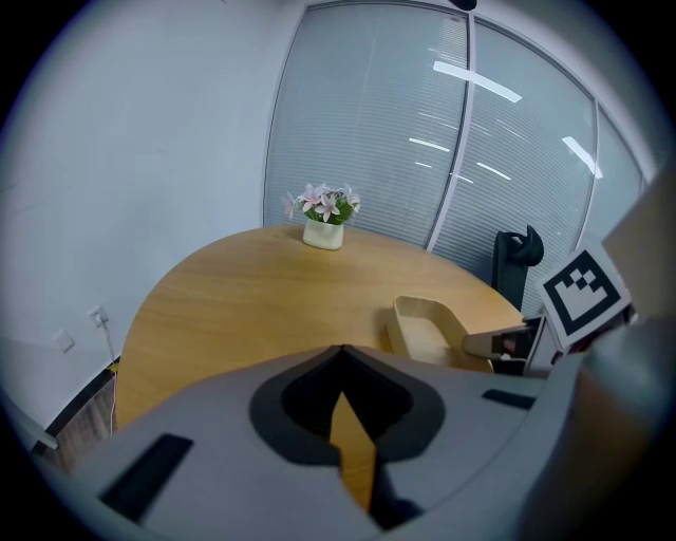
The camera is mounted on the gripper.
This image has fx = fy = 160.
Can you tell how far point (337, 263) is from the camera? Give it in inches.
about 14.9 inches

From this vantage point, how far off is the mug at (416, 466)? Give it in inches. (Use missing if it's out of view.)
missing

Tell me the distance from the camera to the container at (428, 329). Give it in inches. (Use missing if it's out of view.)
about 9.1 inches

